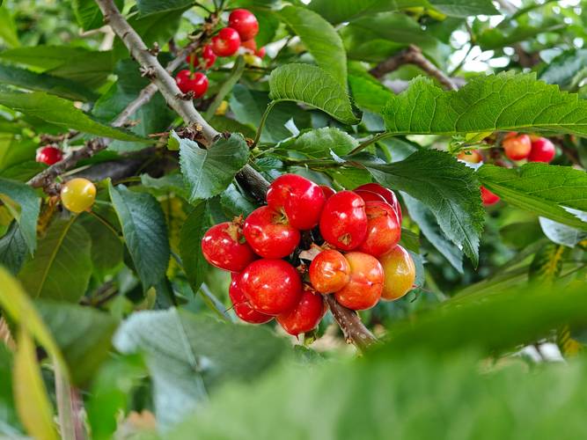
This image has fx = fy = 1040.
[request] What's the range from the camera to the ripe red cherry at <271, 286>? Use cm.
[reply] Roughly 39.6 cm from the viewpoint.
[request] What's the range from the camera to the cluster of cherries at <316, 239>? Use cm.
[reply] Roughly 42.8 cm from the viewpoint.
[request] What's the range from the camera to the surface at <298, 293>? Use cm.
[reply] Roughly 40.6 cm from the viewpoint.
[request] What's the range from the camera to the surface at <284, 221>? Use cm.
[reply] Roughly 40.2 cm from the viewpoint.
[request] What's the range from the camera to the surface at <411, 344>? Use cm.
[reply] Roughly 24.8 cm from the viewpoint.
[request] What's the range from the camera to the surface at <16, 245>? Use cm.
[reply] Roughly 53.3 cm from the viewpoint.
